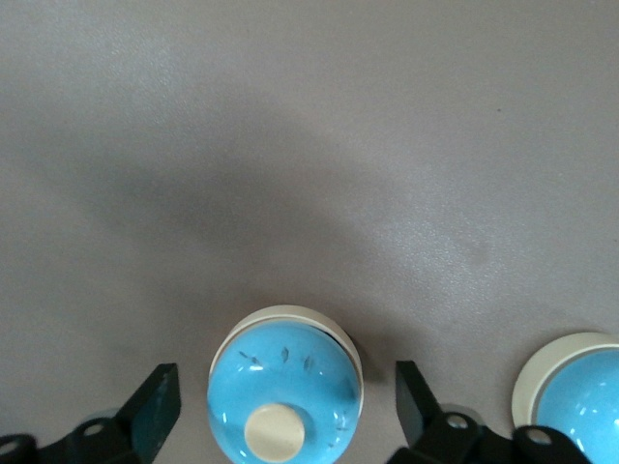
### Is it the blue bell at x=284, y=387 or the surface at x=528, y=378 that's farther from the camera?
The surface at x=528, y=378

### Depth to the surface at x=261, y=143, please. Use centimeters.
15.6 centimeters

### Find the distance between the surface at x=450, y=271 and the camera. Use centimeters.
15.5 centimeters

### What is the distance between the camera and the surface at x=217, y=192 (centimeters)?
15.9 centimeters

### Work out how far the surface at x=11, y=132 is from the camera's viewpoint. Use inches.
6.4 inches

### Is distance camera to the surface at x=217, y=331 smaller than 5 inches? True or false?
False

